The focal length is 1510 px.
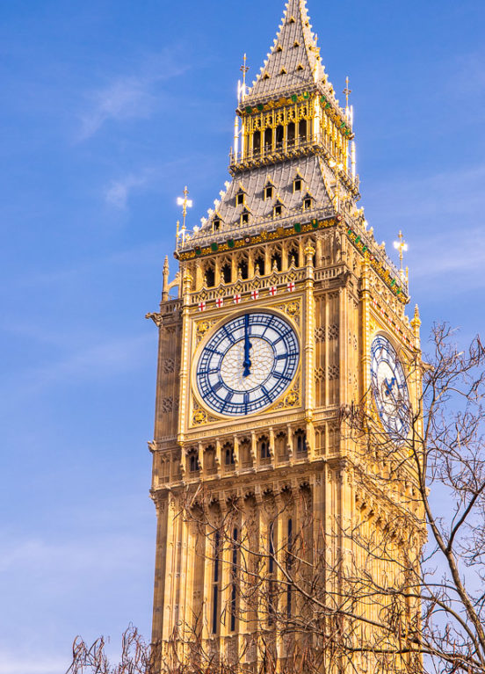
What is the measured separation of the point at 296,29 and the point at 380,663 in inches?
2373

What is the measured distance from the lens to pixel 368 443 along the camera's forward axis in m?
24.1

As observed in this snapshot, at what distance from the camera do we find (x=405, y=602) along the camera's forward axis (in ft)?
80.5

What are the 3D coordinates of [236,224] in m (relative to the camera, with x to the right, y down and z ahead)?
(-0.26, -5.15, 69.05)

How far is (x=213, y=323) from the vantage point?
214 ft

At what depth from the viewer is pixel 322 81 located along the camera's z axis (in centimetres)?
7562

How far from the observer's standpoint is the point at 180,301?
67.0 m

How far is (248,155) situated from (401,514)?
42.8 meters

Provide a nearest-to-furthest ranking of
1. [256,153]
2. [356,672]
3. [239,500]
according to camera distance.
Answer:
[356,672] → [239,500] → [256,153]

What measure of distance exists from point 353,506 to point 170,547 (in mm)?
7977

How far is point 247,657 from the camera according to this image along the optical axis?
56419mm

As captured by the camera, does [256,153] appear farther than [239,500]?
Yes

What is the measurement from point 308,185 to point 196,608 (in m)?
20.9

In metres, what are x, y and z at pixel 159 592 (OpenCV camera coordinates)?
(-3.35, 10.33, 60.91)

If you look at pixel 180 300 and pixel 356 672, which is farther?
pixel 180 300

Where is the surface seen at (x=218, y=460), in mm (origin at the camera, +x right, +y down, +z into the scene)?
(-992, 5054, 61948)

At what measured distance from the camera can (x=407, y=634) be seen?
22.5 meters

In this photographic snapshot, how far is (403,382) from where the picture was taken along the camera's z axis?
66.9 metres

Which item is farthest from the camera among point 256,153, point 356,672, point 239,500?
point 256,153

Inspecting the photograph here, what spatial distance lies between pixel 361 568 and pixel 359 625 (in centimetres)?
488

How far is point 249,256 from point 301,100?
11.3m

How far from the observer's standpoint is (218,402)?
63.1 metres

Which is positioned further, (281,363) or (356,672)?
(281,363)
